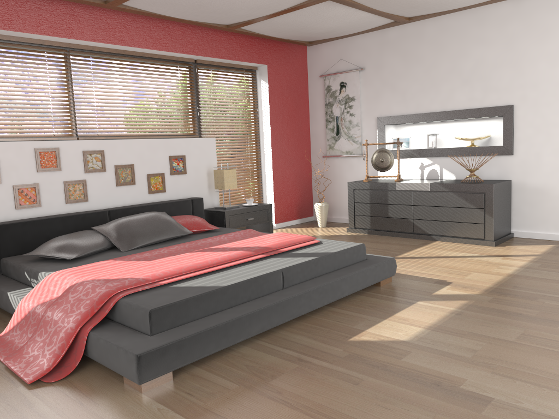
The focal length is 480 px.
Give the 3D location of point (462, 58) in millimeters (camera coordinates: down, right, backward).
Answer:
(-1640, 1983, -5242)

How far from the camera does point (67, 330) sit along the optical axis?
2408mm

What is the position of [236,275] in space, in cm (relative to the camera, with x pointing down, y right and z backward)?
(39, -25, -284)

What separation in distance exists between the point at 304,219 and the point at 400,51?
2.51 meters

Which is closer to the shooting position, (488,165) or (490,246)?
(490,246)

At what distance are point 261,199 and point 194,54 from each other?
6.72 ft

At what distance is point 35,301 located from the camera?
2829 millimetres

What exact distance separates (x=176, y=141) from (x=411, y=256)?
8.64ft

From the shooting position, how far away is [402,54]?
5708 millimetres

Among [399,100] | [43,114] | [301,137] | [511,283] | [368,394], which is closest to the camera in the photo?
[368,394]

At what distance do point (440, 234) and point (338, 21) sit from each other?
2.48 meters

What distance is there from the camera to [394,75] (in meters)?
5.81

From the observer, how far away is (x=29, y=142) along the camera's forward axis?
158 inches

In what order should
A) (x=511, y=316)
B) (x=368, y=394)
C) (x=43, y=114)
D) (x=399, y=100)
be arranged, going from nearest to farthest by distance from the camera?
(x=368, y=394), (x=511, y=316), (x=43, y=114), (x=399, y=100)

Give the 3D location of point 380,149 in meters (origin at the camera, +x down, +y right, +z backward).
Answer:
(-0.70, 1.19, -5.68)

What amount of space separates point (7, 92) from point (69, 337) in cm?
277

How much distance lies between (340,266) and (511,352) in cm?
128

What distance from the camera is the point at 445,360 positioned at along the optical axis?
2.30 m

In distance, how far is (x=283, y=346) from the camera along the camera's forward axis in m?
2.56

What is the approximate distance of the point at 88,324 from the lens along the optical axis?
2.41m

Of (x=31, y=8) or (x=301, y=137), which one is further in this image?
(x=301, y=137)

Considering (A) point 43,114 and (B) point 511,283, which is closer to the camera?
(B) point 511,283

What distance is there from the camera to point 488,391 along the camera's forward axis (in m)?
1.99
